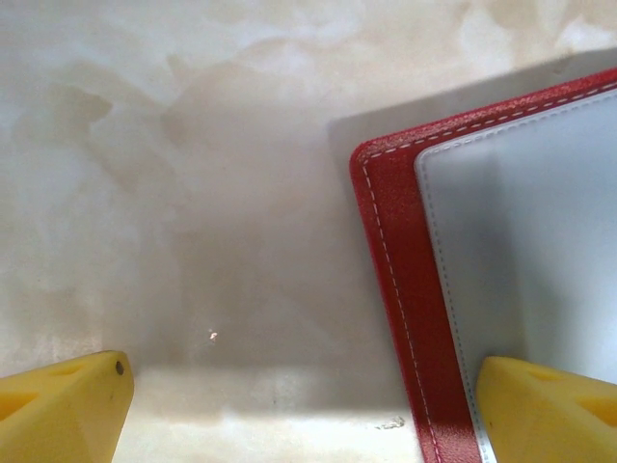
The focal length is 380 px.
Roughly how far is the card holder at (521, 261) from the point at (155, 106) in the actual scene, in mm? The distance of the card holder at (521, 261) from the point at (155, 106) is about 92 millimeters.
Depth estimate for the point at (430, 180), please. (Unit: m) The point at (430, 180) sits 0.086 meters from the camera.
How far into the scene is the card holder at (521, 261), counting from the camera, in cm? Along the camera's viewing axis, the card holder at (521, 261) is 8.9 centimeters out.
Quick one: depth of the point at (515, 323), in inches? Measured from the camera, the point at (515, 323) is 3.6 inches away.
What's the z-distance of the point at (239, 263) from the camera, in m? The camera sees the point at (239, 263) at a depth of 0.093 meters.
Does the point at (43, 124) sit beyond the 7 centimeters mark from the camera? yep
